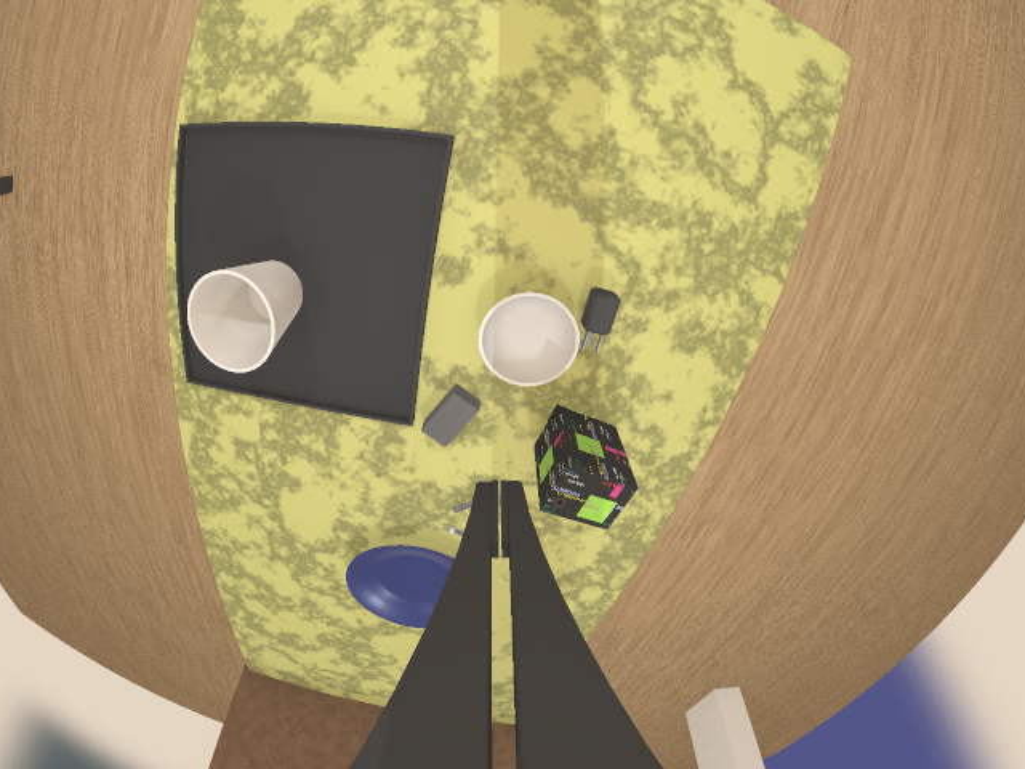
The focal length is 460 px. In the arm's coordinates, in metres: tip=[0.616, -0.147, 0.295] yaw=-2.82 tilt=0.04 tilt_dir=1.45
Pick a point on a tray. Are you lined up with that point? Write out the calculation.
Tray: at (335, 244)
Spot straight below the gripper: (503, 266)
Error right in the picture ≈ -0.144 m
Error up in the picture ≈ 0.025 m
Picture right, in the arm's axes = (cos(yaw), sin(yaw)) = (cos(-2.82), sin(-2.82)) = (-0.949, -0.316)
Picture up, in the arm's axes = (-sin(yaw), cos(yaw)) = (0.316, -0.949)
Move = error right × picture right + error up × picture up = -0.144 × (-0.949, -0.316) + 0.025 × (0.316, -0.949) = (0.145, 0.022) m
Goal = tip + move = (0.616, -0.147) + (0.145, 0.022) = (0.761, -0.125) m
Length of the move = √(0.145² + 0.022²) = 0.147 m
Lined up (within 0.02 m)? 0.147 ≥ 0.02, so no
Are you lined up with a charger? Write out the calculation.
Charger: at (599, 314)
Spot straight below the gripper: (503, 266)
Error right in the picture ≈ 0.078 m
Error up in the picture ≈ -0.034 m
Picture right, in the arm's axes = (cos(yaw), sin(yaw)) = (cos(-2.82), sin(-2.82)) = (-0.949, -0.316)
Picture up, in the arm's axes = (-sin(yaw), cos(yaw)) = (0.316, -0.949)
Move = error right × picture right + error up × picture up = 0.078 × (-0.949, -0.316) + (-0.034) × (0.316, -0.949) = (-0.085, 0.008) m
Goal = tip + move = (0.616, -0.147) + (-0.085, 0.008) = (0.531, -0.139) m
Length of the move = √((-0.085)² + 0.008²) = 0.085 m
Lined up (within 0.02 m)? 0.085 ≥ 0.02, so no
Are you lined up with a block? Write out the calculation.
Block: at (450, 415)
Spot straight below the gripper: (503, 266)
Error right in the picture ≈ -0.049 m
Error up in the picture ≈ -0.133 m
Picture right, in the arm's axes = (cos(yaw), sin(yaw)) = (cos(-2.82), sin(-2.82)) = (-0.949, -0.316)
Picture up, in the arm's axes = (-sin(yaw), cos(yaw)) = (0.316, -0.949)
Move = error right × picture right + error up × picture up = -0.049 × (-0.949, -0.316) + (-0.133) × (0.316, -0.949) = (0.004, 0.142) m
Goal = tip + move = (0.616, -0.147) + (0.004, 0.142) = (0.620, -0.005) m
Length of the move = √(0.004² + 0.142²) = 0.142 m
Lined up (within 0.02 m)? 0.142 ≥ 0.02, so no
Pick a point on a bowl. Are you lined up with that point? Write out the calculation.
Bowl: at (529, 338)
Spot straight below the gripper: (503, 266)
Error right in the picture ≈ 0.022 m
Error up in the picture ≈ -0.064 m
Picture right, in the arm's axes = (cos(yaw), sin(yaw)) = (cos(-2.82), sin(-2.82)) = (-0.949, -0.316)
Picture up, in the arm's axes = (-sin(yaw), cos(yaw)) = (0.316, -0.949)
Move = error right × picture right + error up × picture up = 0.022 × (-0.949, -0.316) + (-0.064) × (0.316, -0.949) = (-0.041, 0.054) m
Goal = tip + move = (0.616, -0.147) + (-0.041, 0.054) = (0.575, -0.093) m
Length of the move = √((-0.041)² + 0.054²) = 0.068 m
Lined up (within 0.02 m)? 0.068 ≥ 0.02, so no
